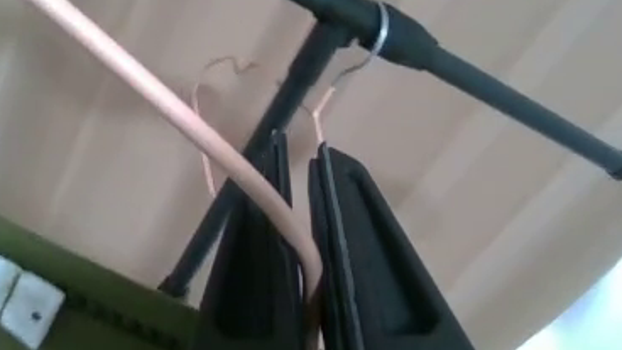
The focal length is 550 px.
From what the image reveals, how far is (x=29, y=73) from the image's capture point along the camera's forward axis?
61.2 cm

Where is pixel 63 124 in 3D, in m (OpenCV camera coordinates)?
(-0.312, -0.064, 0.664)

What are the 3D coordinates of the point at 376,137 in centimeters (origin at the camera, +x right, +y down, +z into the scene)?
(9.4, -5.4, 82.4)

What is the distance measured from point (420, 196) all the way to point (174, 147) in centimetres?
41.7

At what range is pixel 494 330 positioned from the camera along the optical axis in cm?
105.8

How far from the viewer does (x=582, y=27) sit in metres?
0.781

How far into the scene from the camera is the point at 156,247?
0.836m

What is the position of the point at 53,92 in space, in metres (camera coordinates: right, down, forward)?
(-0.310, -0.099, 0.633)

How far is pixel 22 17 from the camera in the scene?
0.574 meters

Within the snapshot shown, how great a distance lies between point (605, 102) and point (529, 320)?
409 mm

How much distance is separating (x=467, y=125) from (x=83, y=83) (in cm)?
55.1

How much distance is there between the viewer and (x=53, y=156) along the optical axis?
0.688 m

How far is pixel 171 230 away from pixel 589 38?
0.656 m

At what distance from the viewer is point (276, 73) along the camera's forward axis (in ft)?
2.288

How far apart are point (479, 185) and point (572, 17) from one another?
0.291 metres

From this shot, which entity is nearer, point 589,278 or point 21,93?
point 21,93

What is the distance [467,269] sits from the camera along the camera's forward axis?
1.053 metres

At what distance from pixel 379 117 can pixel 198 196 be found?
285mm

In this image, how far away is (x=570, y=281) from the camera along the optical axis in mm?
992

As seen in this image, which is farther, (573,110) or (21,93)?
(573,110)
